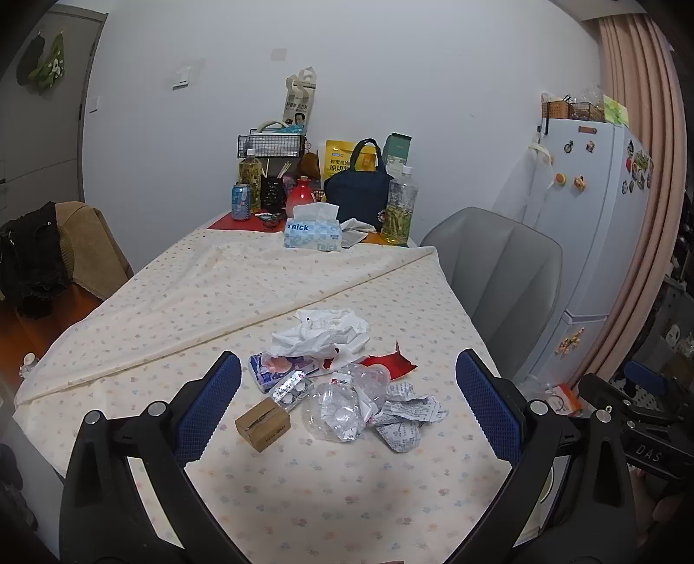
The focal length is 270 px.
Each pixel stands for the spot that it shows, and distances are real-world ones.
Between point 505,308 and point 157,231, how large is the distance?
1588mm

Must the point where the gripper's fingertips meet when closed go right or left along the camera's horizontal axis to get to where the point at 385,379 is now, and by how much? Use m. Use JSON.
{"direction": "right", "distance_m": 0.043}

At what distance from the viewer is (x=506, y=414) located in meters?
0.063

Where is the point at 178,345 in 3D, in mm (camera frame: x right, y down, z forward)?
(-221, 89, 292)

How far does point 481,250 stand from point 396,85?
79.4 cm

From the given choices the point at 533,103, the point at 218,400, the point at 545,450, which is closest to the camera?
the point at 545,450

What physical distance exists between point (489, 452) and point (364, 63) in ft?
4.260

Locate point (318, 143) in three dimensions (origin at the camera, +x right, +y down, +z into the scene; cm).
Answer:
(-12.2, -57.5, 103.9)

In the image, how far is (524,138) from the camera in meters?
1.001

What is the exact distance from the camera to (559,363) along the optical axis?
0.967 meters

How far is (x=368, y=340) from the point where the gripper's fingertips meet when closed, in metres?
0.226

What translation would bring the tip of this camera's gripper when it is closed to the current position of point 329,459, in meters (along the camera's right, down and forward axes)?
(-0.017, 0.139, 0.081)

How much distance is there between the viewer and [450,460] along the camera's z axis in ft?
0.704

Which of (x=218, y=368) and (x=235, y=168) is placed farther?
(x=235, y=168)

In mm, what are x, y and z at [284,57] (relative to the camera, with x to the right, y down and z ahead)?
(-271, -961, 840)

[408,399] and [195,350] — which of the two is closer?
[408,399]

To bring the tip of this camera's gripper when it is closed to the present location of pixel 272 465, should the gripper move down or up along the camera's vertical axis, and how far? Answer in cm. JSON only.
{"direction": "down", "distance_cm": 13.9}

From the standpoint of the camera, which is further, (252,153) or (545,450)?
(252,153)

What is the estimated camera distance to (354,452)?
222mm

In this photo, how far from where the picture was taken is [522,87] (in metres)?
0.874

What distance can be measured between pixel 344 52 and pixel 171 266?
3.539ft

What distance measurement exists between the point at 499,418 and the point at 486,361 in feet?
1.153

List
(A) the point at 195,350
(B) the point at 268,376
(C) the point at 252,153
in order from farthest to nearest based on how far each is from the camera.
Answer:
(C) the point at 252,153, (A) the point at 195,350, (B) the point at 268,376

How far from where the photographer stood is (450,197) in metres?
1.159

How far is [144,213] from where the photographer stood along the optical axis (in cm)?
109.9

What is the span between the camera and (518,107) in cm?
92.9

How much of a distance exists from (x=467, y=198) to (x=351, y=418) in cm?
120.9
